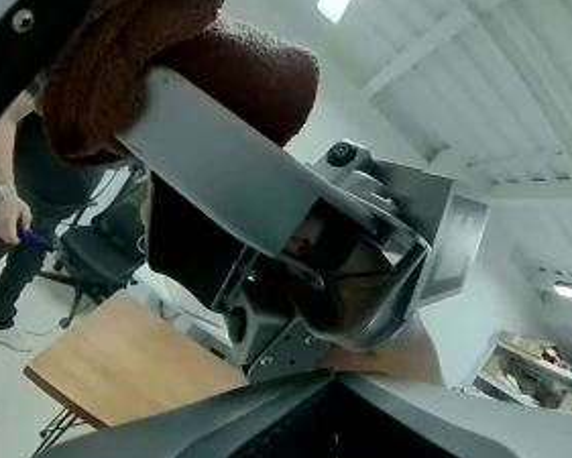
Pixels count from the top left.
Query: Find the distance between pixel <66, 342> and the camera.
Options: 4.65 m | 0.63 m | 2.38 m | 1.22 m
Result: 0.63 m
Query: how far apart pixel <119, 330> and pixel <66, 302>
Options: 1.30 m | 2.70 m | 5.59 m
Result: 1.30 m
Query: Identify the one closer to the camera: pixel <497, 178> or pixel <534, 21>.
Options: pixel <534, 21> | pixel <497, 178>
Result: pixel <534, 21>
